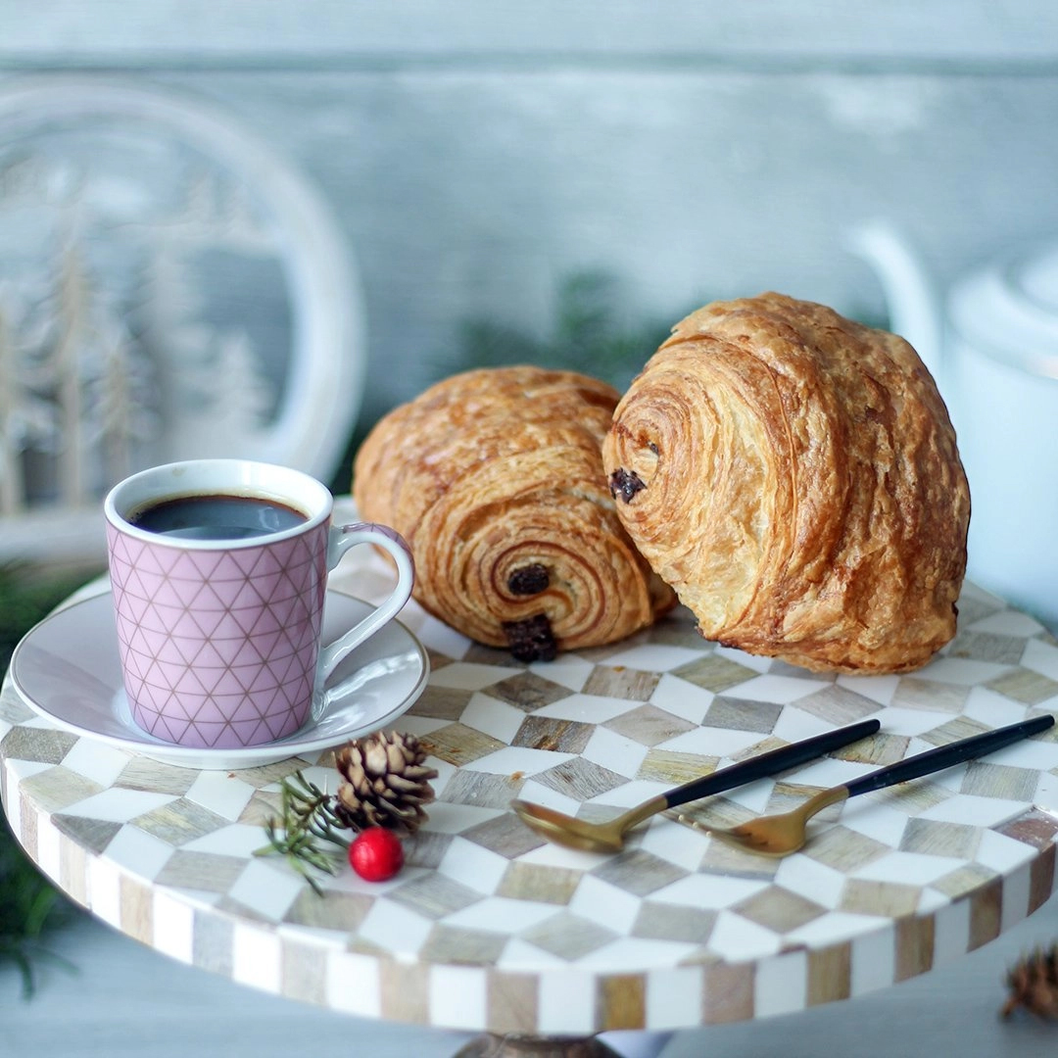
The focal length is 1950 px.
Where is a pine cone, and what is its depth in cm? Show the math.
Position in the image: (383, 782)
Endpoints: (378, 731), (389, 829)
Apparent span = sqrt((389 - 378)**2 + (829 - 731)**2) = 99 px
Actual span ~ 2.6 cm
Distance = focal length * actual span / apparent span = 1950 * 2.6 / 99 = 51.2 cm
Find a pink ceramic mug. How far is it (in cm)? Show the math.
Position in the image: (230, 597)
Endpoints: (218, 747), (241, 459)
Apparent span = sqrt((241 - 218)**2 + (747 - 459)**2) = 289 px
Actual span ~ 8.0 cm
Distance = focal length * actual span / apparent span = 1950 * 8.0 / 289 = 54.0 cm
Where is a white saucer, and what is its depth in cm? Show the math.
Position in the image: (103, 712)
Endpoints: (14, 680), (420, 690)
Apparent span = sqrt((420 - 14)**2 + (690 - 680)**2) = 406 px
Actual span ~ 11.7 cm
Distance = focal length * actual span / apparent span = 1950 * 11.7 / 406 = 56.2 cm
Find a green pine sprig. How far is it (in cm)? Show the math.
Position in the image: (305, 830)
Endpoints: (296, 771), (317, 895)
Apparent span = sqrt((317 - 296)**2 + (895 - 771)**2) = 126 px
Actual span ~ 3.3 cm
Distance = focal length * actual span / apparent span = 1950 * 3.3 / 126 = 51.1 cm
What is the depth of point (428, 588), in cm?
61.6
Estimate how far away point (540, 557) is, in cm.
61.0
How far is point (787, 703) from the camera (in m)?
0.588
